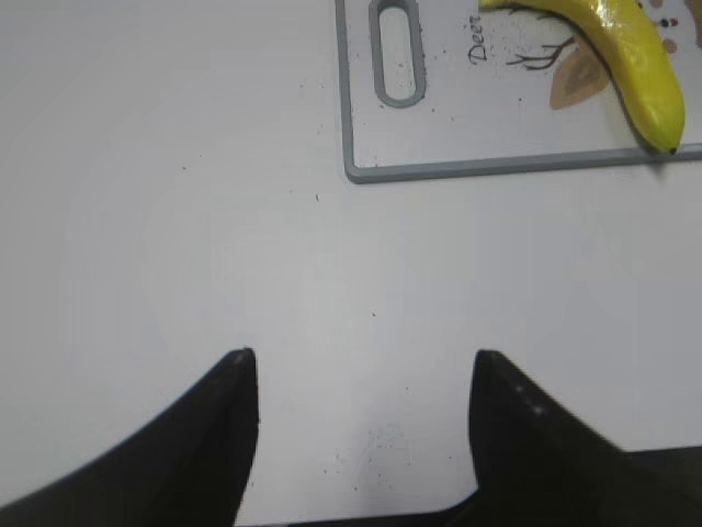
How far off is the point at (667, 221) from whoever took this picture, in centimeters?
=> Roughly 37.7 centimeters
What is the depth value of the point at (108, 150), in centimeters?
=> Roughly 41.7 centimeters
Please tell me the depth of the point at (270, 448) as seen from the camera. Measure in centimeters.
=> Roughly 34.2 centimeters
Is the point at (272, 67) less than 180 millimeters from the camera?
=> No
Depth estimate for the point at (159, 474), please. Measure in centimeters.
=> Roughly 7.2 centimeters
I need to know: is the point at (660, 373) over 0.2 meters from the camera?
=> Yes
